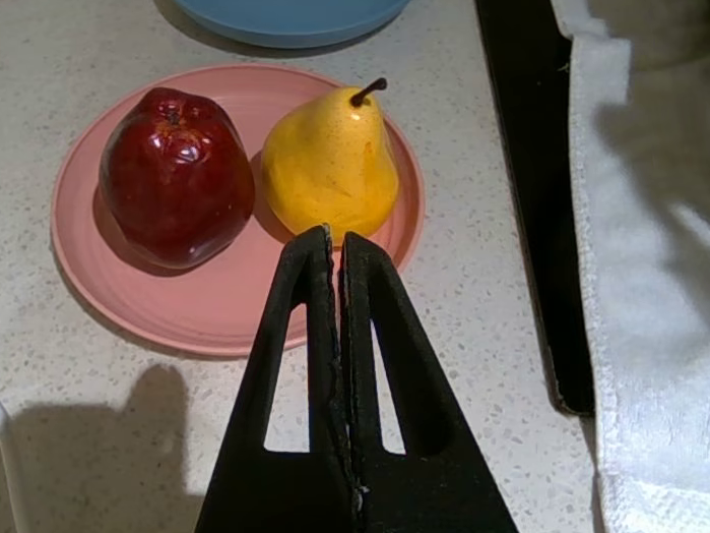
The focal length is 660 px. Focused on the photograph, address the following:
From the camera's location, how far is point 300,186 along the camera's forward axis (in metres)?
0.29

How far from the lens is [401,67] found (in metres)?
0.42

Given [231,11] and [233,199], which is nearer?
[233,199]

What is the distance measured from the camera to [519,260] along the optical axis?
0.35m

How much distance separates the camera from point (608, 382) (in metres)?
0.30

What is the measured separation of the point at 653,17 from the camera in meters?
0.46

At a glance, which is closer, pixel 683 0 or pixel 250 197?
pixel 250 197

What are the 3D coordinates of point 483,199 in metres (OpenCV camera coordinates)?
(0.068, -0.035, 0.369)

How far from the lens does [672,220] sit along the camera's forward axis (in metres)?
0.37

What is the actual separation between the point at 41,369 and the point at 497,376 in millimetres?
205

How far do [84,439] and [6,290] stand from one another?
3.42 inches

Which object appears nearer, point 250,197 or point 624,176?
point 250,197

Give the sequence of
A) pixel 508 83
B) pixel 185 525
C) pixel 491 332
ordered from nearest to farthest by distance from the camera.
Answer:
1. pixel 185 525
2. pixel 491 332
3. pixel 508 83

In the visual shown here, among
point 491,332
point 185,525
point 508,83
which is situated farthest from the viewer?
point 508,83

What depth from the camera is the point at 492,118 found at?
0.41 metres

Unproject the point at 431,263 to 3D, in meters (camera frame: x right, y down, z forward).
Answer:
(0.037, -0.001, 0.339)

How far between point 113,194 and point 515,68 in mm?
275

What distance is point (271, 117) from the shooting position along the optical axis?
0.37 m

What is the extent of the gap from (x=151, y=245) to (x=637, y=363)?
22.4 centimetres

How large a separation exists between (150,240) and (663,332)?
24.0 centimetres

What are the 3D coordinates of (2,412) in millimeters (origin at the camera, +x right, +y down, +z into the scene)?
(-148, 62, 256)

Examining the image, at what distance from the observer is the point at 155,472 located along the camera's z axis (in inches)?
10.07

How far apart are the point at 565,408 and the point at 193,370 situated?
166mm
